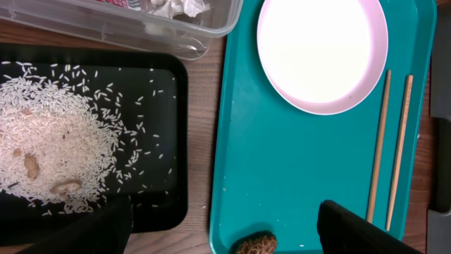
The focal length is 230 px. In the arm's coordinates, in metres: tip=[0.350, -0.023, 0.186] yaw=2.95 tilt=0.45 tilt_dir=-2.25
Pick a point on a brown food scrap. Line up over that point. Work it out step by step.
Brown food scrap: at (30, 161)
Going straight down, the gripper lands at: (190, 145)
Error right in the image ≈ -0.168 m
Error up in the image ≈ -0.013 m
Image right, in the arm's axes = (cos(yaw), sin(yaw)) = (cos(2.95), sin(2.95)) = (-0.982, 0.190)
Image up, in the arm's axes = (-sin(yaw), cos(yaw)) = (-0.190, -0.982)
Move = error right × image right + error up × image up = -0.168 × (-0.982, 0.190) + (-0.013) × (-0.190, -0.982) = (0.167, -0.019) m
New position = tip + move = (0.350, -0.023) + (0.167, -0.019) = (0.517, -0.042) m
Length of the move = √(0.167² + (-0.019)²) = 0.168 m
Already lined up (within 0.02 m)? 0.168 ≥ 0.02, so no
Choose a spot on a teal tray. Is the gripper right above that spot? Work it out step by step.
Teal tray: at (294, 155)
Going straight down, the gripper lands at: (190, 145)
Error right in the image ≈ 0.141 m
Error up in the image ≈ -0.017 m
Image right, in the arm's axes = (cos(yaw), sin(yaw)) = (cos(2.95), sin(2.95)) = (-0.982, 0.190)
Image up, in the arm's axes = (-sin(yaw), cos(yaw)) = (-0.190, -0.982)
Move = error right × image right + error up × image up = 0.141 × (-0.982, 0.190) + (-0.017) × (-0.190, -0.982) = (-0.135, 0.043) m
New position = tip + move = (0.350, -0.023) + (-0.135, 0.043) = (0.215, 0.020) m
Length of the move = √((-0.135)² + 0.043²) = 0.142 m
Lined up (within 0.02 m)? 0.142 ≥ 0.02, so no
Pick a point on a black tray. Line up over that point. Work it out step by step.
Black tray: at (25, 226)
Going straight down, the gripper lands at: (190, 145)
Error right in the image ≈ -0.175 m
Error up in the image ≈ -0.083 m
Image right, in the arm's axes = (cos(yaw), sin(yaw)) = (cos(2.95), sin(2.95)) = (-0.982, 0.190)
Image up, in the arm's axes = (-sin(yaw), cos(yaw)) = (-0.190, -0.982)
Move = error right × image right + error up × image up = -0.175 × (-0.982, 0.190) + (-0.083) × (-0.190, -0.982) = (0.188, 0.048) m
New position = tip + move = (0.350, -0.023) + (0.188, 0.048) = (0.538, 0.025) m
Length of the move = √(0.188² + 0.048²) = 0.194 m
Already lined up (within 0.02 m)? 0.194 ≥ 0.02, so no
